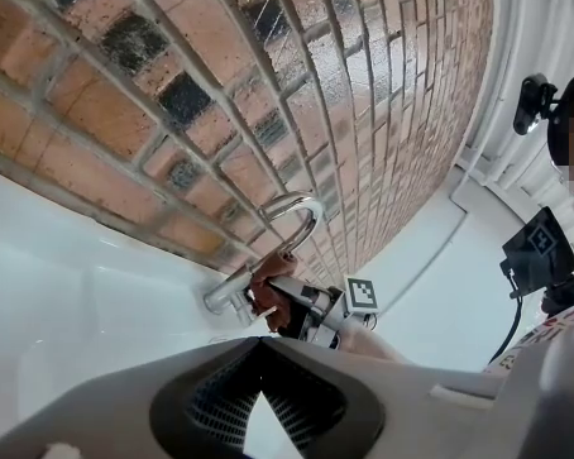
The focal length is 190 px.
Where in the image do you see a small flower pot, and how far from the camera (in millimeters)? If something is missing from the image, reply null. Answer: null
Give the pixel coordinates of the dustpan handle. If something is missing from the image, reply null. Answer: null
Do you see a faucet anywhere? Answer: yes
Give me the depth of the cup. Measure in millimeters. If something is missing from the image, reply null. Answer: null
